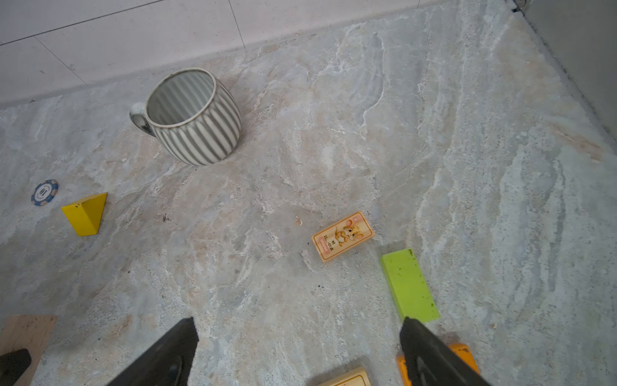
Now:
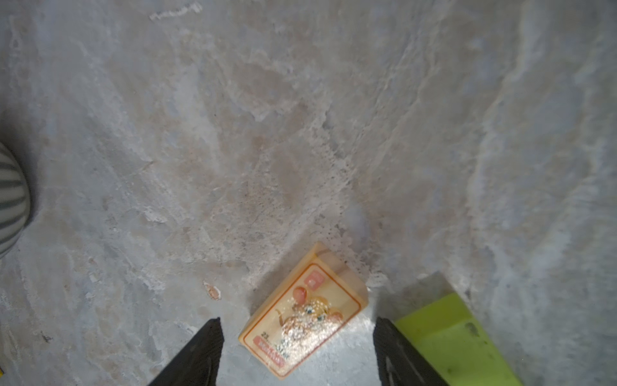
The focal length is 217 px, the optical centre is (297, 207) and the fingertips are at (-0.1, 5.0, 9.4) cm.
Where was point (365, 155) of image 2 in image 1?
[385, 191]
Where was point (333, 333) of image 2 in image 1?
[357, 242]
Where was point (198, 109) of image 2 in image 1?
[330, 156]
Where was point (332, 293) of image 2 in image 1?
[362, 225]
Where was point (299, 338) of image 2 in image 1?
[341, 242]
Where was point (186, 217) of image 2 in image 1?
[303, 187]
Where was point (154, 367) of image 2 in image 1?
[234, 254]
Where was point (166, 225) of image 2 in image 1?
[291, 187]
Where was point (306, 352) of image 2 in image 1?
[341, 249]
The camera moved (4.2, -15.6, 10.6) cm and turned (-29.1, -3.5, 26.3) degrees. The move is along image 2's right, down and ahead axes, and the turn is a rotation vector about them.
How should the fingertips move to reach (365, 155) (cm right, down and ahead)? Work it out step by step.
In image 1: (385, 191)
Lens distortion: small
Without the rotation = (385, 191) rotated by (29.1, 3.5, -26.3) degrees = (374, 9)
Disparity in y = 9 - 155 = -146 px
Pixels from centre = 9 - 207 = -198 px
Depth = (focal length * move down - pixels from centre * move ahead) / disparity = (217 * (-15.6) - (-198) * 10.6) / (-146) = (-3385.2 - (-2098.8)) / (-146) = -1286.4 / (-146) = 8.8 cm
Right of the camera = (x - centre x) * depth / focal length = (365 - 297) * 8.8 / 217 = 2.8 cm
Down from the camera = (y - centre y) * depth / focal length = (155 - 207) * 8.8 / 217 = -2.1 cm
Offset = (right, down, depth) - fingertips = (2.8, -2.1, 8.8) - (-0.1, 5.0, 9.4) = (2.9, -7.1, -0.6) cm
Would closing now pinch that exact spot? no
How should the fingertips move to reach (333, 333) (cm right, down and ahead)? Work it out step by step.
In image 1: (357, 242)
Lens distortion: small
Without the rotation = (357, 242) rotated by (29.1, 3.5, -26.3) degrees = (360, 94)
Disparity in y = 94 - 333 = -239 px
Pixels from centre = 94 - 207 = -113 px
Depth = (focal length * move down - pixels from centre * move ahead) / disparity = (217 * (-15.6) - (-113) * 10.6) / (-239) = (-3385.2 - (-1197.8)) / (-239) = -2187.4 / (-239) = 9.2 cm
Right of the camera ~ 1.5 cm
Down from the camera ~ 5.0 cm
Offset = (right, down, depth) - fingertips = (1.5, 5.0, 9.2) - (-0.1, 5.0, 9.4) = (1.6, 0.0, -0.2) cm
Would closing now pinch that exact spot? yes
